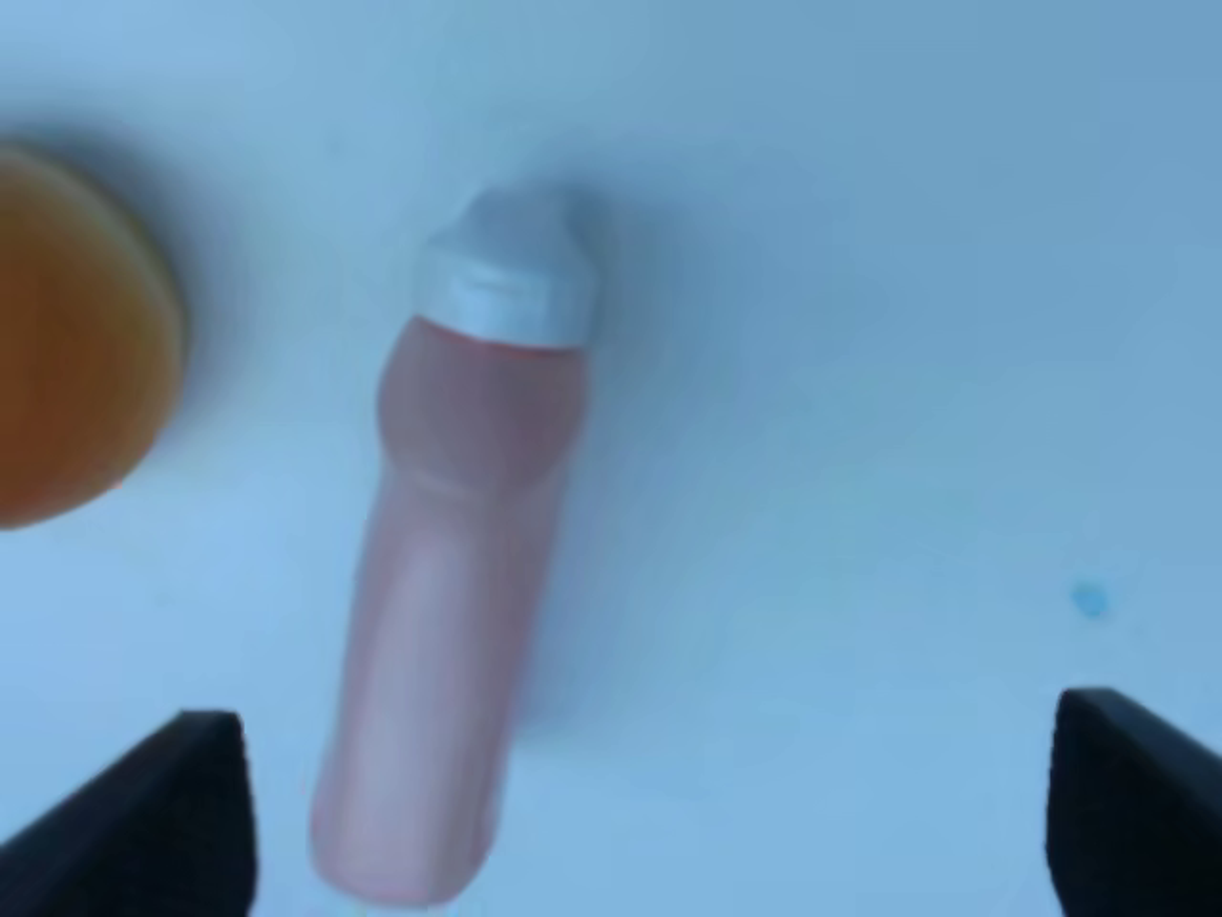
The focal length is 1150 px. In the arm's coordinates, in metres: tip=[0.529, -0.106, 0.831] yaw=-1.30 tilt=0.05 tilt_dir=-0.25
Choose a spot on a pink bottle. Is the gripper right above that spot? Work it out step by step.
Pink bottle: at (468, 612)
Where the gripper would land: (619, 459)
Gap right in the image ≈ -0.024 m
Gap up in the image ≈ -0.009 m
Image right, in the arm's axes = (cos(yaw), sin(yaw)) = (cos(-1.30), sin(-1.30)) = (0.267, -0.964)
Image up, in the arm's axes = (-sin(yaw), cos(yaw)) = (0.964, 0.267)
Move = gap right * image right + gap up * image up = -0.024 * (0.267, -0.964) + (-0.009) * (0.964, 0.267) = (-0.015, 0.021) m
Goal = tip + move = (0.529, -0.106) + (-0.015, 0.021) = (0.514, -0.085) m
Distance to move = sqrt((-0.015)^2 + 0.021^2) = 0.026 m
Lined up (within 0.02 m)? 0.026 >= 0.02, so no
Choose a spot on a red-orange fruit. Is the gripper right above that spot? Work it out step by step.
Red-orange fruit: at (67, 344)
Where the gripper would land: (619, 459)
Gap right in the image ≈ -0.079 m
Gap up in the image ≈ 0.031 m
Image right, in the arm's axes = (cos(yaw), sin(yaw)) = (cos(-1.30), sin(-1.30)) = (0.267, -0.964)
Image up, in the arm's axes = (-sin(yaw), cos(yaw)) = (0.964, 0.267)
Move = gap right * image right + gap up * image up = -0.079 * (0.267, -0.964) + 0.031 * (0.964, 0.267) = (0.009, 0.084) m
Goal = tip + move = (0.529, -0.106) + (0.009, 0.084) = (0.538, -0.022) m
Distance to move = sqrt(0.009^2 + 0.084^2) = 0.084 m
Lined up (within 0.02 m)? 0.084 >= 0.02, so no
